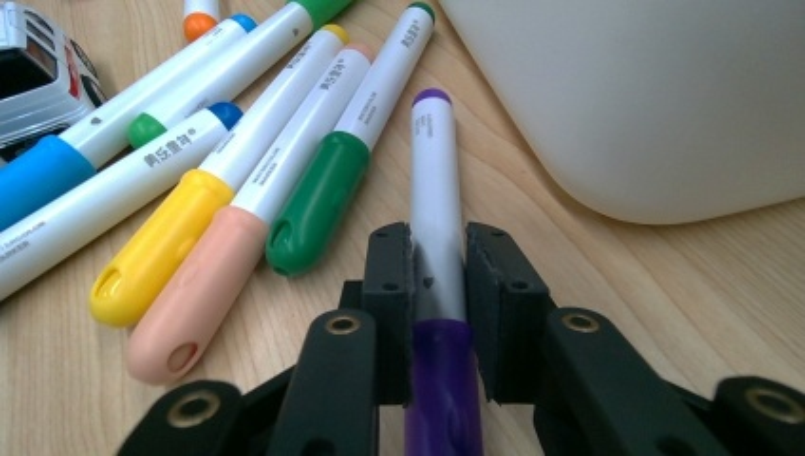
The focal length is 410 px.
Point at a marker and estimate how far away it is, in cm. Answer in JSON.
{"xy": [59, 228], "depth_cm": 11.6}
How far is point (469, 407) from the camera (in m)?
0.08
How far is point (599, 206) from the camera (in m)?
0.12
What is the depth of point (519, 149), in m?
0.15
